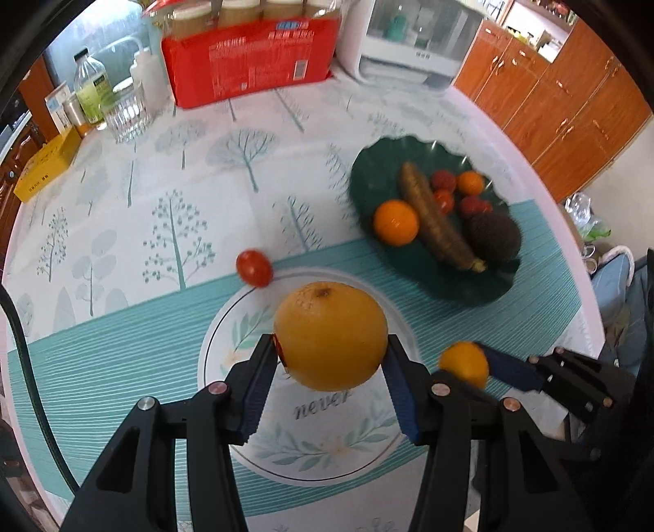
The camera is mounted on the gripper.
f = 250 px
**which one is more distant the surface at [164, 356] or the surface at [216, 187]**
surface at [216, 187]

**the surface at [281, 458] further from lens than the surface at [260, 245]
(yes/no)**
No.

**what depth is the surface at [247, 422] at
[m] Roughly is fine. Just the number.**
0.07

